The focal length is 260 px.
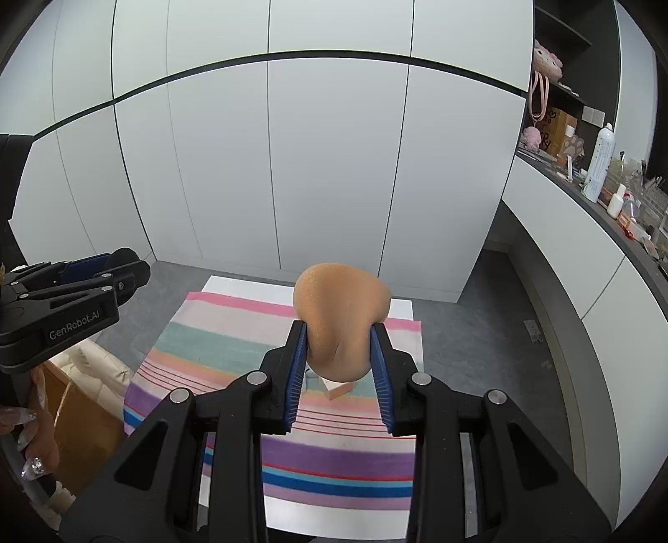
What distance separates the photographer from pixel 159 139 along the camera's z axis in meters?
0.861

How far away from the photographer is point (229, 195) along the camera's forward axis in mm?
1025

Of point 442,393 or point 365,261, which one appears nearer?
point 442,393

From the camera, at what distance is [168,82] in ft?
2.230

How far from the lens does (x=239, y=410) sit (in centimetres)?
6.2

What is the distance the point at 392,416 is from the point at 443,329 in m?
1.181

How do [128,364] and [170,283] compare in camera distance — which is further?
[170,283]

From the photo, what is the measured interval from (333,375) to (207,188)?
1134mm

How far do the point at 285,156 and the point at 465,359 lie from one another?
112.6cm

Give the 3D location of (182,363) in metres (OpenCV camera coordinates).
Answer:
(-0.327, 0.201, 0.461)

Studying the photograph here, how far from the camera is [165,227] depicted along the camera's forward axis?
47.42 inches

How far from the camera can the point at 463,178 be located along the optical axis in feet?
2.694

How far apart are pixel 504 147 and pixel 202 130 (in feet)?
3.827

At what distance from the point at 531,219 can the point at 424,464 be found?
2.845 ft

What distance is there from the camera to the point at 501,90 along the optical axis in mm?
568

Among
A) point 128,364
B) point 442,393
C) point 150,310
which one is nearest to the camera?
point 442,393

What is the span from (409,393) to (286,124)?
93.4 centimetres

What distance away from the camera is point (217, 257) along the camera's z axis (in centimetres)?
128.2

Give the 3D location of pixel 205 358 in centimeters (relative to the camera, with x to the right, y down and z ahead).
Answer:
(-27.3, 18.8, 47.9)

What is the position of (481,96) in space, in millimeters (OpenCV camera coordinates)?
(497, -582, 607)

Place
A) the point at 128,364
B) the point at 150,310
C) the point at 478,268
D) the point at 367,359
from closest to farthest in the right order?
the point at 367,359 < the point at 128,364 < the point at 150,310 < the point at 478,268

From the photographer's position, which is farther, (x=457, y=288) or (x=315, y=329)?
(x=457, y=288)

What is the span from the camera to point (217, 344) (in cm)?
51.2
